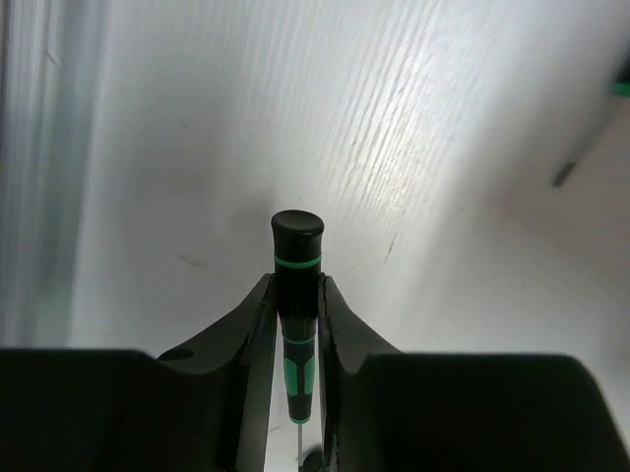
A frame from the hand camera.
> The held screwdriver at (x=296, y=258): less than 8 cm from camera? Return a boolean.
false
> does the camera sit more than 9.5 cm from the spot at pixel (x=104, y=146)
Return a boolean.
true
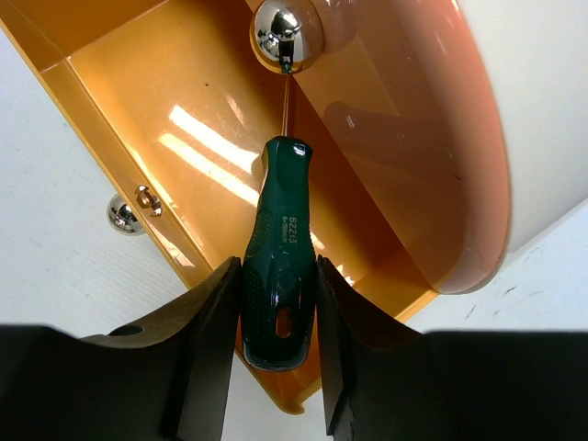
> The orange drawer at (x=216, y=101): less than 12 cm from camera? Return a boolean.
false
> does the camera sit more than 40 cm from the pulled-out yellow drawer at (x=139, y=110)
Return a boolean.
false
